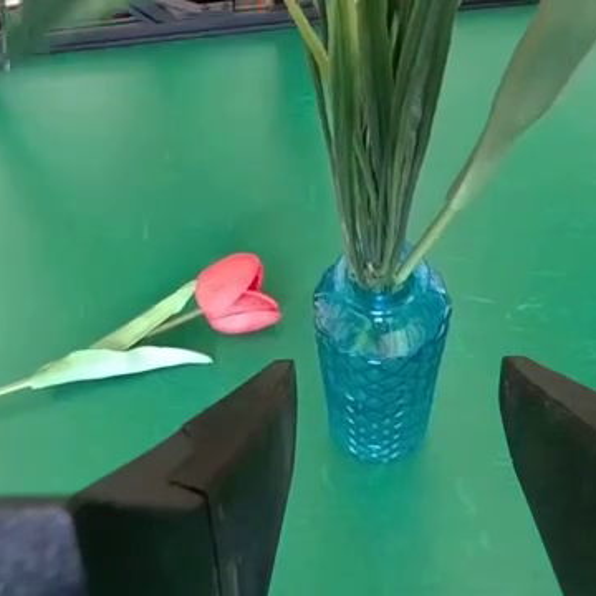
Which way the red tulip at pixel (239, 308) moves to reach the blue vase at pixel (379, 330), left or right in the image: right.
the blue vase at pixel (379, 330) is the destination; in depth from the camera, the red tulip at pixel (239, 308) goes closer
